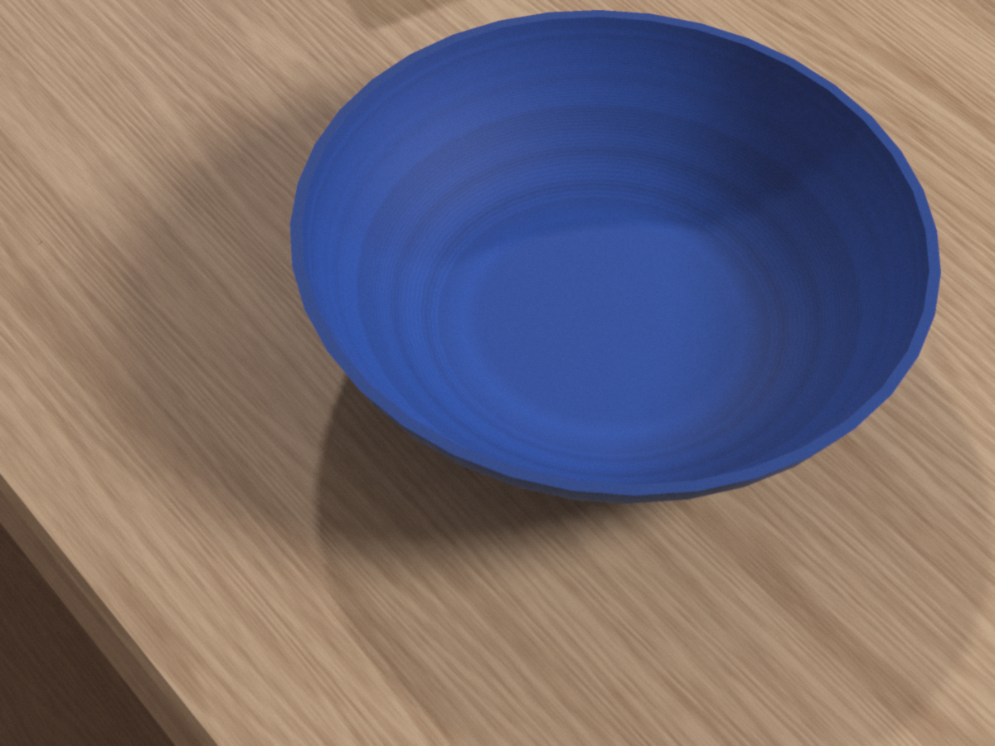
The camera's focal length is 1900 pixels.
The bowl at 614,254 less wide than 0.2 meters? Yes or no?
yes
